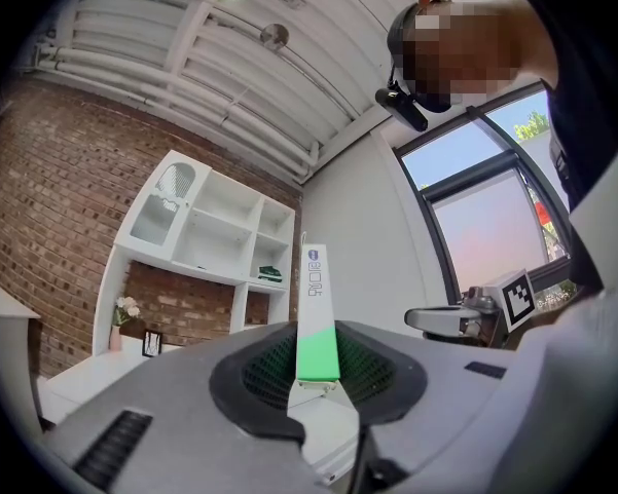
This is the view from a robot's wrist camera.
If I'm looking through this camera, how far away is the surface at column 352, row 110? I need it in cm. Number only.
133.4
If I'm looking through this camera, how far away is the surface at column 266, row 337? I need it in cm. Number only.
8.1
If I'm looking through this camera, how far away is the surface at column 249, row 119? I need it in cm. Number only.
110.6
If I'm looking through this camera, how far away is the surface at column 382, row 285? I need it in cm. Number only.
89.1
If I'm looking through this camera, how far away is the surface at column 451, row 194? I need it in cm. Number only.
92.8
If I'm looking through this camera, how far away is the surface at column 354, row 336? I need it in cm. Number only.
8.4
